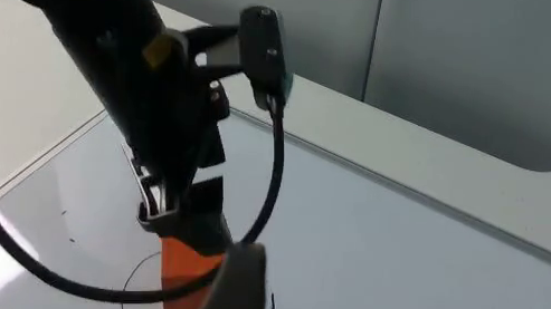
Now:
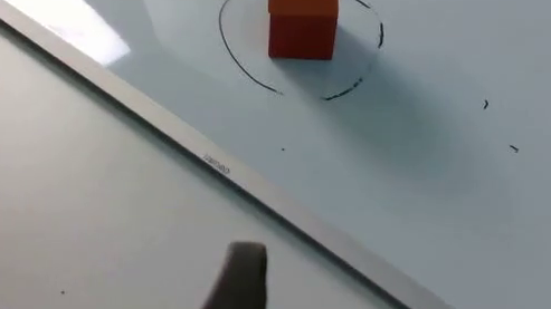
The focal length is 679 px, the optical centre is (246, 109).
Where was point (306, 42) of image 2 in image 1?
out of view
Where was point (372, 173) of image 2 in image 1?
out of view
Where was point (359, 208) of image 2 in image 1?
out of view
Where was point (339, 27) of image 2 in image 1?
hidden
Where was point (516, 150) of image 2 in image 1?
out of view
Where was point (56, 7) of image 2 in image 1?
out of view
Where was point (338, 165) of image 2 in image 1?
out of view
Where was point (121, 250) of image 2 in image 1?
out of view
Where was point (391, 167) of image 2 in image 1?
out of view
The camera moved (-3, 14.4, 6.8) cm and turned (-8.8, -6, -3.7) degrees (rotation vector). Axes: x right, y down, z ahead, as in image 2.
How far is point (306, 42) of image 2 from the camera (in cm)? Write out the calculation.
In image 1: out of view, so can't triangulate
Depth by eye ≈ 51.2 cm
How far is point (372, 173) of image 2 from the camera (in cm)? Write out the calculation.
In image 1: out of view, so can't triangulate
Depth by eye ≈ 45.8 cm
